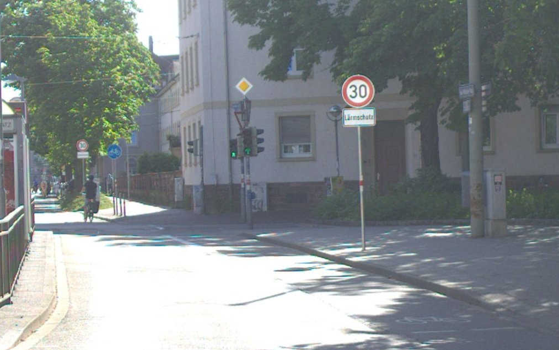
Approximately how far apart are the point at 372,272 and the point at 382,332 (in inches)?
390

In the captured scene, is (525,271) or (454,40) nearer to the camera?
(525,271)

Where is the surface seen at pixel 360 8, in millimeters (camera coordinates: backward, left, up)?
(-62997, -2683, 5510)

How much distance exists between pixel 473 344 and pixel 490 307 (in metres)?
4.39

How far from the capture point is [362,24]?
60.7 metres

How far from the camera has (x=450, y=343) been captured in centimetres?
1748

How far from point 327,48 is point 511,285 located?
40.5 metres

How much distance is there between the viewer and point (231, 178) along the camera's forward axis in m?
70.1

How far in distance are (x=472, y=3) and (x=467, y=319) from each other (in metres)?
24.1

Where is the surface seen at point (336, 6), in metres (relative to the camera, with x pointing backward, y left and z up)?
(-61.42, -1.84, 5.42)

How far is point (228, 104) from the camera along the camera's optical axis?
230ft

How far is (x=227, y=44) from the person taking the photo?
7016 centimetres

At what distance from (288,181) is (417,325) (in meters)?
50.1

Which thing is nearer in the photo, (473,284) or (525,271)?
(473,284)

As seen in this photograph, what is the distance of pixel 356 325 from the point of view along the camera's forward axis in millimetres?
19354

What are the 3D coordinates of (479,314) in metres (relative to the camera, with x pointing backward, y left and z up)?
(-20.85, -2.21, -1.53)

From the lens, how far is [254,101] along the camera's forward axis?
216ft

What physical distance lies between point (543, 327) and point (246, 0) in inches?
2027

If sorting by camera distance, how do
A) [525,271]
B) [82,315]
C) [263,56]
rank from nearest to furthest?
[82,315]
[525,271]
[263,56]

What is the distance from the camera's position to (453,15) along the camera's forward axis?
47963 mm

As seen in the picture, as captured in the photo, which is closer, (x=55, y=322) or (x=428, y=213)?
(x=55, y=322)

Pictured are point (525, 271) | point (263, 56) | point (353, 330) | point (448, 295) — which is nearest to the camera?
point (353, 330)

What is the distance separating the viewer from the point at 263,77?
5675 centimetres
